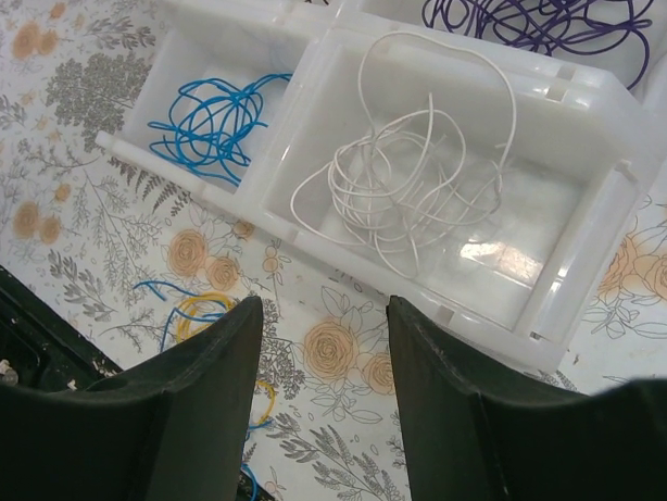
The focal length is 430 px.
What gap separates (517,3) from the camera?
27.3cm

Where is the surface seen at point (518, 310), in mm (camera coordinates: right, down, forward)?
(109, 35, 251)

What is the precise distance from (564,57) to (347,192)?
15.9cm

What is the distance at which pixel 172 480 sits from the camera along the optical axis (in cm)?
6.7

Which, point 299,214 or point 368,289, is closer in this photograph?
point 299,214

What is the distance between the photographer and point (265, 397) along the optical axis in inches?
11.98

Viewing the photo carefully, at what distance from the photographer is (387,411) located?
0.895 ft

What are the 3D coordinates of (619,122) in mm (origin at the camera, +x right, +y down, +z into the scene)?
(129, -58, 193)

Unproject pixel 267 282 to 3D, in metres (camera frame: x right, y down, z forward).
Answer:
(-0.049, 0.024, 0.319)

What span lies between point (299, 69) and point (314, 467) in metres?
0.25

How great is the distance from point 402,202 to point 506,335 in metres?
0.12

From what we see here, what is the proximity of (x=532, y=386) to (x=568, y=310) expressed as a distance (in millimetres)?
158

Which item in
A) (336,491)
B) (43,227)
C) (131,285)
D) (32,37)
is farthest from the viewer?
(32,37)

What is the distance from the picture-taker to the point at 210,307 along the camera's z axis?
1.093ft

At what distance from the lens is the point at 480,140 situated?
0.26 meters

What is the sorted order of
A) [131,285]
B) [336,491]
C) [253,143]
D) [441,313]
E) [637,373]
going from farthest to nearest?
[131,285]
[253,143]
[336,491]
[637,373]
[441,313]

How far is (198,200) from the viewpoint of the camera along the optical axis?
355 mm

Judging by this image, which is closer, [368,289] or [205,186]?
[205,186]

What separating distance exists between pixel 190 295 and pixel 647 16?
0.36 m

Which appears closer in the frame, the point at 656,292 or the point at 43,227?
the point at 656,292

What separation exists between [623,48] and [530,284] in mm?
150

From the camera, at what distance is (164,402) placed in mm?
62

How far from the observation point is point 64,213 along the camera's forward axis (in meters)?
0.41
